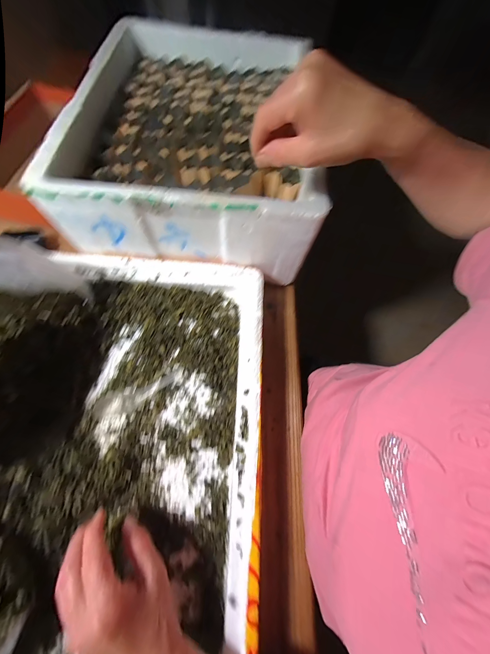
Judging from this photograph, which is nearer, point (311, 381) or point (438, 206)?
point (438, 206)

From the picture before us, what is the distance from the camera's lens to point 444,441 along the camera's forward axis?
0.155 m

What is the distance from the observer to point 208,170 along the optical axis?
1.100 feet

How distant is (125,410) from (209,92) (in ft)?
1.855

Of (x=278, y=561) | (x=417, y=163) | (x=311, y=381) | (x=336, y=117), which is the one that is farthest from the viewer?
(x=311, y=381)

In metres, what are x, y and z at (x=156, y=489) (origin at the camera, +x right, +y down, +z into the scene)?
(-0.110, 0.202, 0.275)

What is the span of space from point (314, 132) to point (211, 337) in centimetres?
26.5

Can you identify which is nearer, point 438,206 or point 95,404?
point 438,206

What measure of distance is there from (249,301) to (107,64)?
0.468m

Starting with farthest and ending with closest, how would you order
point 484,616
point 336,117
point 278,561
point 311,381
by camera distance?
point 311,381
point 278,561
point 336,117
point 484,616

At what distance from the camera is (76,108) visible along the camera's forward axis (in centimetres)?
31.0

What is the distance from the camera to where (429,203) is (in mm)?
245

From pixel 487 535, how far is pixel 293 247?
30.9 cm

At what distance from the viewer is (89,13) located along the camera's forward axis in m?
0.991

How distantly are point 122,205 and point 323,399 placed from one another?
0.362m

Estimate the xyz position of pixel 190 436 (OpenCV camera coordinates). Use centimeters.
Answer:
(-7.2, 14.6, 29.6)

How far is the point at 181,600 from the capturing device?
237mm

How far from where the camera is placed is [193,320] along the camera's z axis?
0.355 metres

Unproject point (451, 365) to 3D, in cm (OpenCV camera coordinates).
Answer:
(16.5, 3.1, 17.7)

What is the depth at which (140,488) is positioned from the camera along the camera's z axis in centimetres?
27.1

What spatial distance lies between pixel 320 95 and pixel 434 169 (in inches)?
5.19

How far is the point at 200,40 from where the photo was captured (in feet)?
1.451

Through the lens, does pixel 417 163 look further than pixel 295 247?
No
